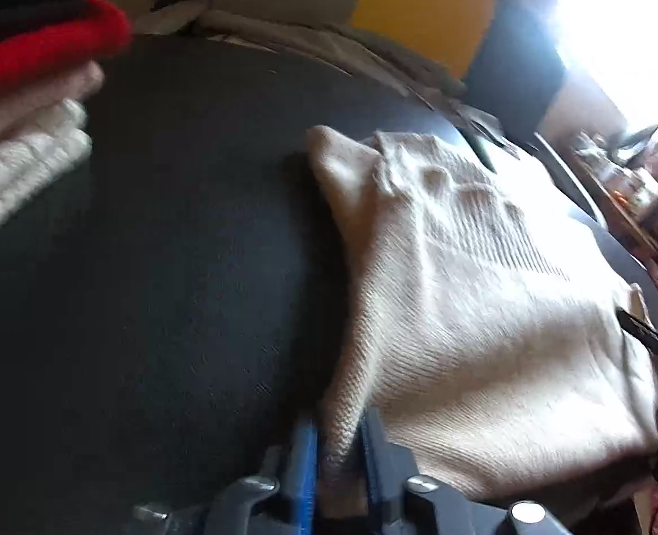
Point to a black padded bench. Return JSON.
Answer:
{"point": [128, 291]}
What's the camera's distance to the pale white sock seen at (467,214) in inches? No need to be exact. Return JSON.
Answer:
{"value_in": null}
